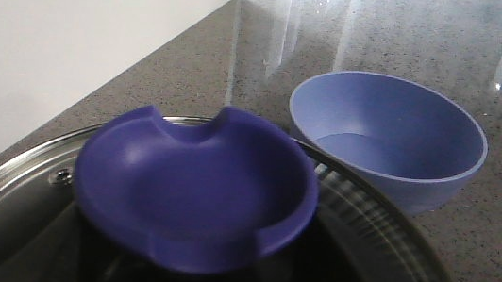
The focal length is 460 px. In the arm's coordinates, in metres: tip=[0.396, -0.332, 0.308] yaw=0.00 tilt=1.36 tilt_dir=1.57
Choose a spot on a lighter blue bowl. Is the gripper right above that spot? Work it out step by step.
Lighter blue bowl: at (409, 139)
Where the gripper would land: (198, 233)
Offset right in the image ≈ 0.197 m
Offset up in the image ≈ 0.257 m
Image right, in the arm's axes = (cos(yaw), sin(yaw)) = (cos(0.00), sin(0.00)) = (1.000, 0.000)
Image up, in the arm's axes = (-sin(yaw), cos(yaw)) = (0.000, 1.000)
Move = offset right × image right + offset up × image up = 0.197 × (1.000, 0.000) + 0.257 × (0.000, 1.000) = (0.197, 0.257) m
New position = tip + move = (0.396, -0.332) + (0.197, 0.257) = (0.593, -0.075) m
Distance to move = √(0.197² + 0.257²) = 0.324 m
Lined up (within 0.02 m)? 0.324 ≥ 0.02, so no
